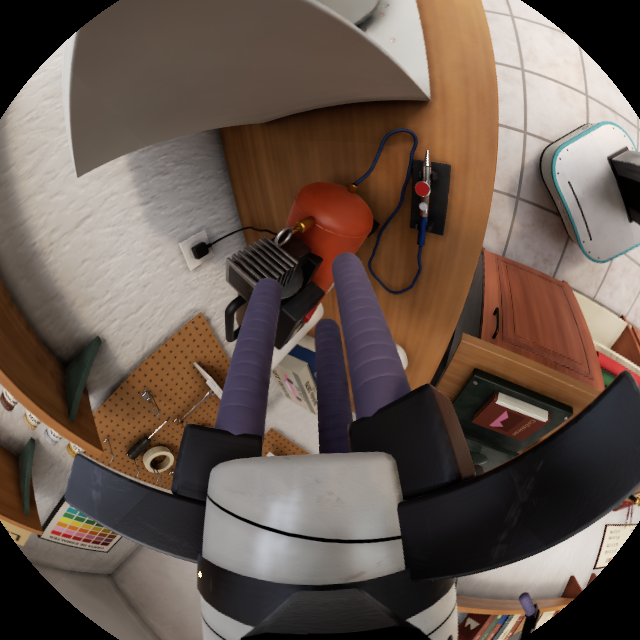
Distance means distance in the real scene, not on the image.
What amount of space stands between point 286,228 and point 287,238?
0.083 ft

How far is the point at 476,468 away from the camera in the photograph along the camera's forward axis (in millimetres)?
52

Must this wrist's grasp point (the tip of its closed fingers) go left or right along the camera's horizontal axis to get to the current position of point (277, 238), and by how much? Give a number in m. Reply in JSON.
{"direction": "left", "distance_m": 0.045}

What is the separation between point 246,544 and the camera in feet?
0.08

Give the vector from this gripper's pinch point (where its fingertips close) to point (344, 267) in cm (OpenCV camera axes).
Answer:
(1.5, -0.7, -3.5)

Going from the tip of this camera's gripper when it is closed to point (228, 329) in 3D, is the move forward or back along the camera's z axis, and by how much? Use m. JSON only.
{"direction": "forward", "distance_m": 0.178}

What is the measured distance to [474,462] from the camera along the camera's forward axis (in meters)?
0.54

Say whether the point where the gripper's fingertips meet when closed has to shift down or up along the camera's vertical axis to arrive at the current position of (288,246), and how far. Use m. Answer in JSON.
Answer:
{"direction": "up", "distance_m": 0.080}

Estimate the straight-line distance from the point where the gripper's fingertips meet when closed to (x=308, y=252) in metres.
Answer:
0.18

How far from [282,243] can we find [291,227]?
0.082 feet

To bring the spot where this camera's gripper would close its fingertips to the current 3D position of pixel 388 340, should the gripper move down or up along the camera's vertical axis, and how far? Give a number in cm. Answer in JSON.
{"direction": "down", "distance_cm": 2.4}

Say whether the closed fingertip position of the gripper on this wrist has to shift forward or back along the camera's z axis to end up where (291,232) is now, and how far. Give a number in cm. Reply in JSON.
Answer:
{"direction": "forward", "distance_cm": 12.3}

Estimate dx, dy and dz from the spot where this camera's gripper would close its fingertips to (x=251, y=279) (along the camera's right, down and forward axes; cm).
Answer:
(-7.2, -2.7, 10.2)

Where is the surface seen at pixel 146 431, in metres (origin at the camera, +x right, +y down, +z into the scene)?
(-0.530, 0.340, 0.494)

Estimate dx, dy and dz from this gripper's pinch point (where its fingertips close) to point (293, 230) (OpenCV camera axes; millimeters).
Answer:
(-29, -92, 124)

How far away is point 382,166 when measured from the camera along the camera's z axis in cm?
30.8

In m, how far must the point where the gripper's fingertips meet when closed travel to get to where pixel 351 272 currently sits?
0.04

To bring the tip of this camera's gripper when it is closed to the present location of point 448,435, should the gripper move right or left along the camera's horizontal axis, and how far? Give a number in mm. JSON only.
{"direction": "right", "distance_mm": 29}

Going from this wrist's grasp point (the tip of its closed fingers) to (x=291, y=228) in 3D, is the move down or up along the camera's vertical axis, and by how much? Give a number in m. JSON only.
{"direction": "up", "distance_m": 0.090}

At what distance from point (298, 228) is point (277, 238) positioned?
0.04m
